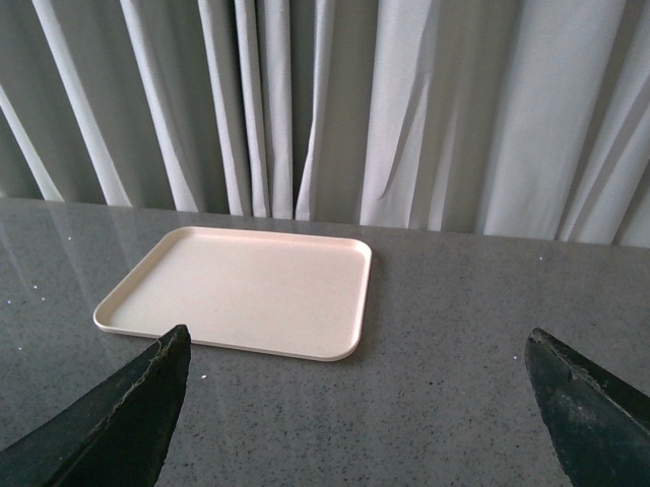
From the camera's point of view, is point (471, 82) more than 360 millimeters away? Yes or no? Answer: yes
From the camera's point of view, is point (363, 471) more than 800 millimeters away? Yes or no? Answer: no
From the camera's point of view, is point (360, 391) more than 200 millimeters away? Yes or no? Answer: yes
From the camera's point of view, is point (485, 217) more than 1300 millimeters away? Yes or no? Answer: no
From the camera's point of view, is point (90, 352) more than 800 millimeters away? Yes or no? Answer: no
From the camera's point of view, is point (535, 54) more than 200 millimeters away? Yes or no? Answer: yes
